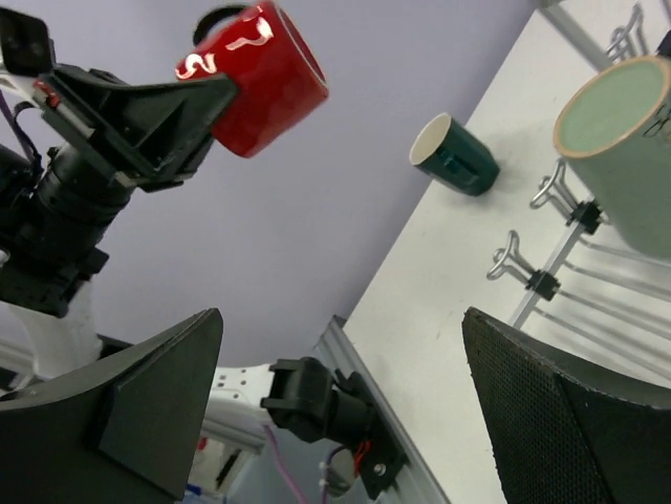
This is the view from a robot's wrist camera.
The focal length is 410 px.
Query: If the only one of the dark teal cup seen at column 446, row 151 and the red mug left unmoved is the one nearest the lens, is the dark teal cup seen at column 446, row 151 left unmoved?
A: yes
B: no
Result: B
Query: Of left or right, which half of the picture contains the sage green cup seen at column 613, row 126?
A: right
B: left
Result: A
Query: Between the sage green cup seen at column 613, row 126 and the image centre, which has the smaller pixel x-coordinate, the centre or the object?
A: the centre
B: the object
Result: A
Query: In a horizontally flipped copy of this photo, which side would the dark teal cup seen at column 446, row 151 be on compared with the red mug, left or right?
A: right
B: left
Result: B
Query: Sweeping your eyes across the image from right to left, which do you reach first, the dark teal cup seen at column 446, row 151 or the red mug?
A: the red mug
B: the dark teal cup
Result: B
